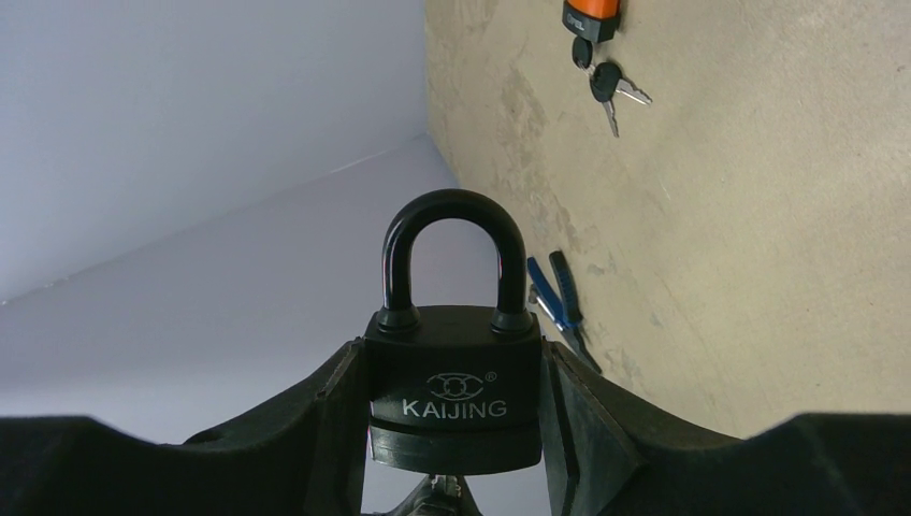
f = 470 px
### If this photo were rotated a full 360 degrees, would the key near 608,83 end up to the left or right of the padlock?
Right.

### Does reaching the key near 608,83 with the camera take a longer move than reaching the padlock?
Yes.

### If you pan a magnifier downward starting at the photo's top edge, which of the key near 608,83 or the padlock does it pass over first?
The key.

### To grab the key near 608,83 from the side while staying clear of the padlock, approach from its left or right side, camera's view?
Right.

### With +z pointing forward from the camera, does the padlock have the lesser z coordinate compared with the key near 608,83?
Yes.

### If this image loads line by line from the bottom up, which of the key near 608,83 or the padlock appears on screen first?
The padlock.

